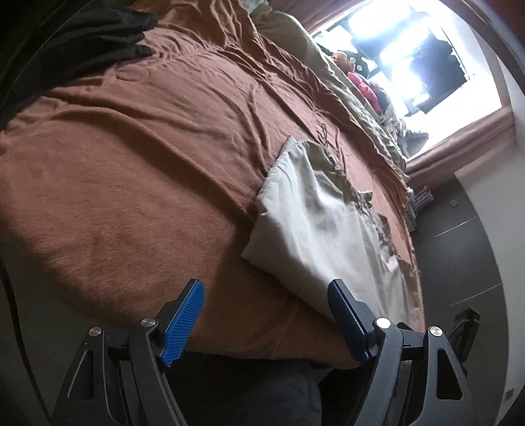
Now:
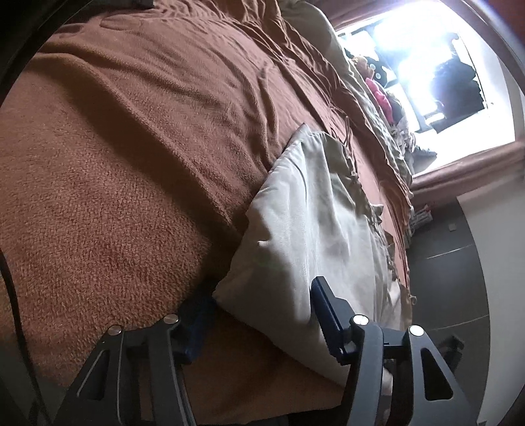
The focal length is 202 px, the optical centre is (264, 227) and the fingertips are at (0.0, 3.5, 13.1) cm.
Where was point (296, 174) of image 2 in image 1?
[283, 176]
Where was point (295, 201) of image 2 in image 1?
[285, 195]
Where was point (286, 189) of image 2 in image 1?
[276, 187]
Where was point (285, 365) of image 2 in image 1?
[299, 305]
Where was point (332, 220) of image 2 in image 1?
[318, 205]
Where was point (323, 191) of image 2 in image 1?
[308, 185]
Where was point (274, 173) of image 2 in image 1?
[268, 178]
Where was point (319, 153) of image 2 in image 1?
[303, 158]
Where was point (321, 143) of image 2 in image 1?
[303, 149]
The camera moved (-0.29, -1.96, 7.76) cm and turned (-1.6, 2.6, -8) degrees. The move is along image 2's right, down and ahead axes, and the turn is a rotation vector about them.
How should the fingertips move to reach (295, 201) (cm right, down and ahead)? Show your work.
Same point in image 1: (285, 195)
Lens distortion: small
Without the rotation = (285, 195) rotated by (1.6, -2.6, 8) degrees = (281, 192)
Shift in x = 281 - 295 = -14 px
Pixels from centre = 281 - 264 = 17 px
Depth = (focal length * move right - pixels from centre * move ahead) / shift = (202 * (-0.29) - 17 * 7.76) / (-14) = (-58.58 - 131.92) / (-14) = -190.5 / (-14) = 13.6 cm
Right of the camera = (x - centre x) * depth / focal length = (295 - 264) * 13.6 / 202 = 2.1 cm
Down from the camera = (y - centre y) * depth / focal length = (201 - 227) * 13.6 / 202 = -1.8 cm
Offset = (right, down, depth) - fingertips = (2.1, -1.8, 13.6) - (0.0, 3.5, 13.1) = (2.1, -5.3, 0.5) cm
Would the fingertips close on that exact spot? no
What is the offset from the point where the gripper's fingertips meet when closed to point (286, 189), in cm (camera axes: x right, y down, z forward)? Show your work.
Same point in image 1: (276, 187)
Lens distortion: too large to triangulate
Depth by eye: about 13.2 cm
Right of the camera = (x - centre x) * depth / focal length = (286 - 264) * 13.2 / 202 = 1.4 cm
Down from the camera = (y - centre y) * depth / focal length = (189 - 227) * 13.2 / 202 = -2.5 cm
Offset = (right, down, depth) - fingertips = (1.4, -2.5, 13.2) - (0.0, 3.5, 13.1) = (1.4, -6.0, 0.1) cm
Would the fingertips close on that exact spot? no
